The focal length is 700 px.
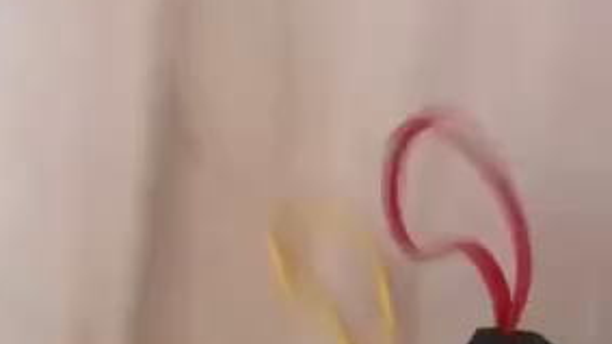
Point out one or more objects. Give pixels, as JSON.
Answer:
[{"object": "red rubber band", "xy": [453, 195]}]

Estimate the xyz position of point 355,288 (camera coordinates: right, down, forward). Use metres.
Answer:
(0.012, 0.027, 0.163)

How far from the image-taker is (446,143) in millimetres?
160

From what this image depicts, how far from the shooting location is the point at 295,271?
16.8 centimetres

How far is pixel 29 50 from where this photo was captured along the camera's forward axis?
0.193m

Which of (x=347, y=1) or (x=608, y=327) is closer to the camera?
(x=608, y=327)

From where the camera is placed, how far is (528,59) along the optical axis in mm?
157

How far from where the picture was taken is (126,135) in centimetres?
18.4

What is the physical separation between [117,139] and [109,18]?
30mm

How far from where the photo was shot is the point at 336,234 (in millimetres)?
166

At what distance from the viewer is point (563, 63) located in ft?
0.506

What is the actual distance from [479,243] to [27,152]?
114 mm

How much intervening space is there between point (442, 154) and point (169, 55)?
7.1 cm

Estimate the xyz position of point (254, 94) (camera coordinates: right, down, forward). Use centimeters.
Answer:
(-1.1, -1.8, 17.5)

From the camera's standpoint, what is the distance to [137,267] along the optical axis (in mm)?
180

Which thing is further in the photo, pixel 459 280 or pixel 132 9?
pixel 132 9

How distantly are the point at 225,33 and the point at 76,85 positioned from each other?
4.0 cm

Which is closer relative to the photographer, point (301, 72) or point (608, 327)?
point (608, 327)
